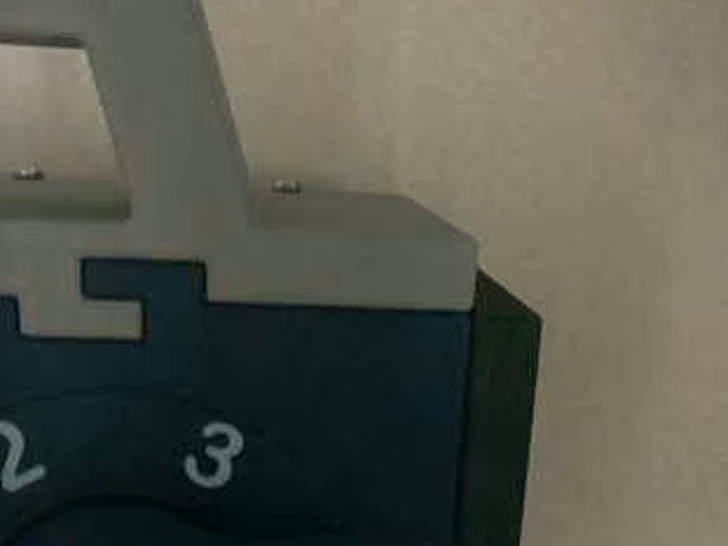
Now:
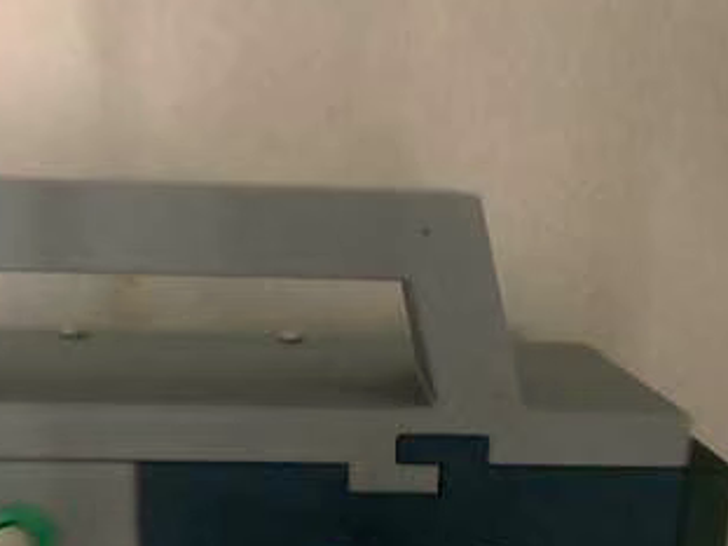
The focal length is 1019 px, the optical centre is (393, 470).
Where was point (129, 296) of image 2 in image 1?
out of view
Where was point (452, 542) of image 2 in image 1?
[166, 406]
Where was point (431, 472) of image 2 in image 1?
[131, 310]
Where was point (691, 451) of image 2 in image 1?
[478, 288]
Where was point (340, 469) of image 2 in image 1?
[6, 305]
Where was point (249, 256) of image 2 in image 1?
out of view
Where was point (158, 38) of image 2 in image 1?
out of view
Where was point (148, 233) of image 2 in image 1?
out of view
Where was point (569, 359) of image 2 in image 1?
[367, 203]
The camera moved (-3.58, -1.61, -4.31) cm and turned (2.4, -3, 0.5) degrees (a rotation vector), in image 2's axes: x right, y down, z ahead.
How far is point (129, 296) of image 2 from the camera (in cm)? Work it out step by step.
Same point in image 1: out of view, so can't triangulate
Estimated depth ≈ 25.7 cm
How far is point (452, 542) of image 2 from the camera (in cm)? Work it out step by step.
Same point in image 1: (166, 406)
Lens distortion: small
Corrected for the turn = (166, 406) rotated by (-2.4, 3, -0.5) degrees = (221, 451)
Shift in x = 221 − 452 = -231 px
Pixels from centre = 221 − 393 = -172 px
Depth = (focal length × move right − pixels from centre × move ahead) / shift = (1019 × (-3.58) − (-172) × (-4.31)) / (-231) = (-3648.02 − 741.32) / (-231) = -4389.34 / (-231) = 19.0 cm
